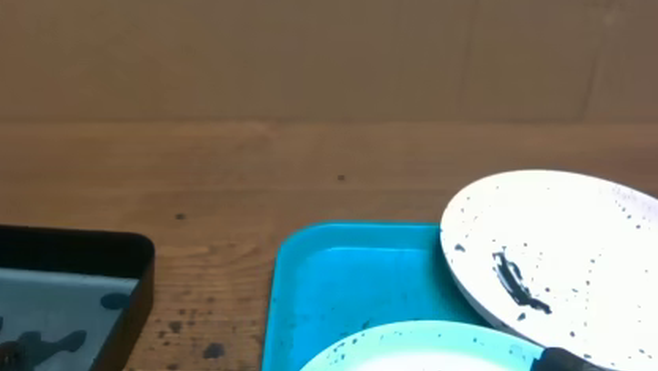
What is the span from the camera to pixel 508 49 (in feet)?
1.928

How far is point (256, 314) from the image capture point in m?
0.336

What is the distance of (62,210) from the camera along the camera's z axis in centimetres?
43.5

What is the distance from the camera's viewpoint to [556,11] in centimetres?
57.0

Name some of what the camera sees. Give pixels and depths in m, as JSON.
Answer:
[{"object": "white plate", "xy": [605, 275], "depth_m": 0.359}]

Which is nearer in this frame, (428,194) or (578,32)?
(428,194)

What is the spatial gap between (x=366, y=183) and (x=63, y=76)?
1.267ft

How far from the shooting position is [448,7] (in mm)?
562

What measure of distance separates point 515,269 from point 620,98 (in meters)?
0.366

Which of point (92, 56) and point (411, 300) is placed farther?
point (92, 56)

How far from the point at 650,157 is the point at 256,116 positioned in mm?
425

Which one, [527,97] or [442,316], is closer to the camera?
[442,316]

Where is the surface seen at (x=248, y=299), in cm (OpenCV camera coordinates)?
(-5.6, 7.8, 34.9)

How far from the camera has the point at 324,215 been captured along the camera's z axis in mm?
441

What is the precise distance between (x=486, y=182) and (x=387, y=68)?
0.229m

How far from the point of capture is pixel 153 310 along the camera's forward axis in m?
0.334

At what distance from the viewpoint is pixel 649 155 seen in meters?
0.555

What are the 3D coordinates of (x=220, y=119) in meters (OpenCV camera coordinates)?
(-0.134, -0.081, 0.618)
